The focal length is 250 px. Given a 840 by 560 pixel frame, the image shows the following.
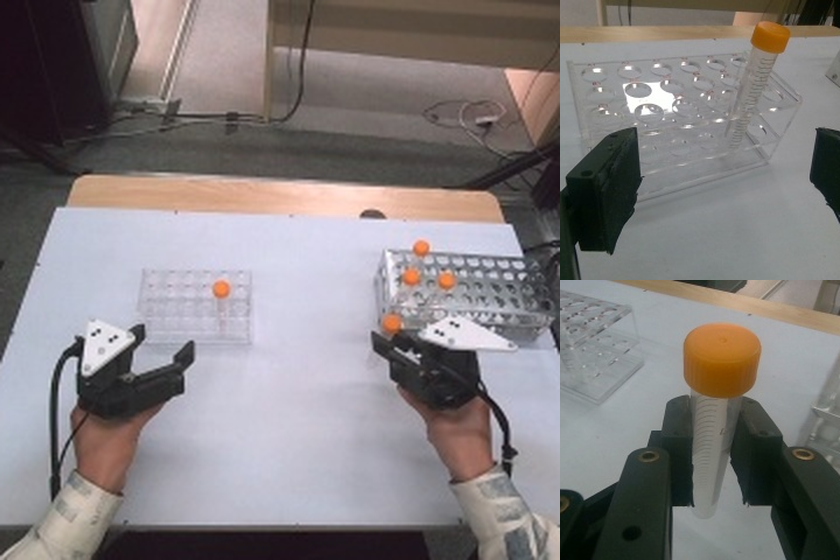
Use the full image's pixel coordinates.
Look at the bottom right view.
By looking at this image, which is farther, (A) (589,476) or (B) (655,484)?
(A) (589,476)

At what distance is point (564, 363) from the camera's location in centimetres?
25.1

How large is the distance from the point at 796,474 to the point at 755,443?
0.016 metres

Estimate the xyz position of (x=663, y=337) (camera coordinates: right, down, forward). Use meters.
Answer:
(-0.051, -0.113, 0.346)

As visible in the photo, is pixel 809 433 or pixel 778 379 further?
pixel 778 379

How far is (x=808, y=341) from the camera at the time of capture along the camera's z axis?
1.094 feet

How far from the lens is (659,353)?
32.3cm

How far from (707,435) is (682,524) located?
0.124 m

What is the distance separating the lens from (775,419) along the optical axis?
0.246 meters

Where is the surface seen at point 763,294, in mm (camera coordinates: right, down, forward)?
(496, -981, 1990)

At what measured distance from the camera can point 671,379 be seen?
28.8 centimetres

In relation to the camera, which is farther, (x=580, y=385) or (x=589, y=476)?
(x=580, y=385)

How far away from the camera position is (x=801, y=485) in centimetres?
6.1

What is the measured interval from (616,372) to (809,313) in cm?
32.9

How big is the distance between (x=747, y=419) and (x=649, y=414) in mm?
181

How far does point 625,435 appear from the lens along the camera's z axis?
236 millimetres

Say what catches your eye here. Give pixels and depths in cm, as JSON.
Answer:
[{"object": "tube", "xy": [713, 437], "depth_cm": 8.2}]

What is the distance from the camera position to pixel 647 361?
312mm
